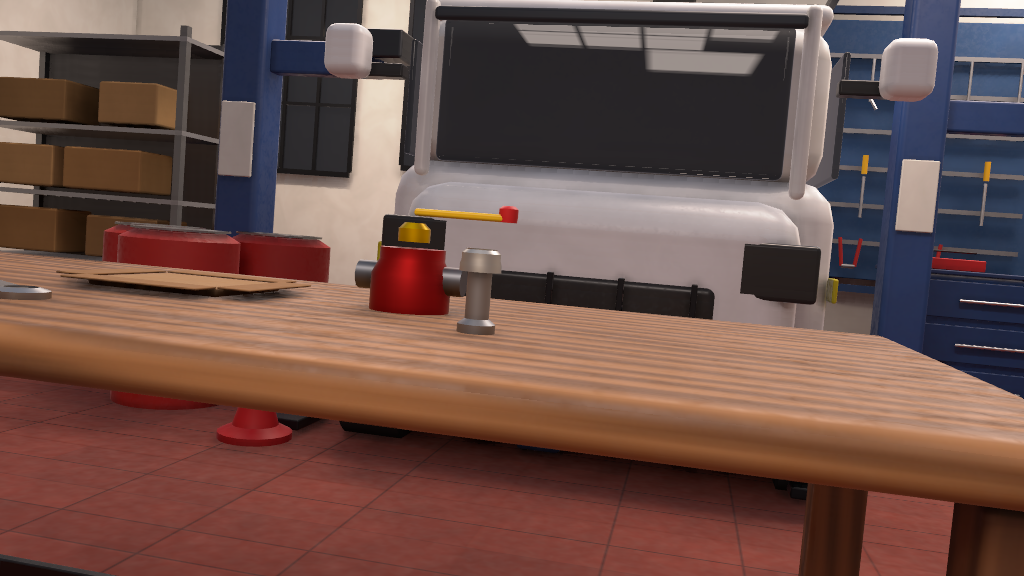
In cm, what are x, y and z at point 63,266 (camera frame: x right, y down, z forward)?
(-77.7, -3.7, 143.4)

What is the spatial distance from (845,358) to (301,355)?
64.5 centimetres

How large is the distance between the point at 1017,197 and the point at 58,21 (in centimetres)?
817.4

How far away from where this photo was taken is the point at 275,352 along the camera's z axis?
693 mm

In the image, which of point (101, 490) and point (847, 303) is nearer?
point (101, 490)

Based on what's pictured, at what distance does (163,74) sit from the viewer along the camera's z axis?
19.529 feet

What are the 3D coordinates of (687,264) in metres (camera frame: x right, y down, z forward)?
(0.675, -0.090, 3.185)

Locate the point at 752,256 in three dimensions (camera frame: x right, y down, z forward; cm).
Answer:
(91.0, -11.9, 313.3)

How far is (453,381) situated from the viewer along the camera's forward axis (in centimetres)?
64.8

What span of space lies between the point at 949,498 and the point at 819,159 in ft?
10.253

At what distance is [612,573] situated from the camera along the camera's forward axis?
2.441m

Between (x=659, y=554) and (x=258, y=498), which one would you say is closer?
(x=659, y=554)

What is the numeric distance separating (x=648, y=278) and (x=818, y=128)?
0.974 metres

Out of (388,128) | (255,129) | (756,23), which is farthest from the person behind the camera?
(388,128)

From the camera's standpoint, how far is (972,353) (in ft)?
18.327

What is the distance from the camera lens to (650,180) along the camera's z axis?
3520 millimetres

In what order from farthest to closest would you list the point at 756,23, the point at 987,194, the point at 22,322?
the point at 987,194 > the point at 756,23 > the point at 22,322

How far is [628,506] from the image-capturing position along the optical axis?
121.42 inches

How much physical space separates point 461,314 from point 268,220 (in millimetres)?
4335

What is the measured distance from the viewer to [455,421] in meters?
0.641

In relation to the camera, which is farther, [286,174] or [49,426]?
[286,174]

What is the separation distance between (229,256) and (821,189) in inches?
190.70

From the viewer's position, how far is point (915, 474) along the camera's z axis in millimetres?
571
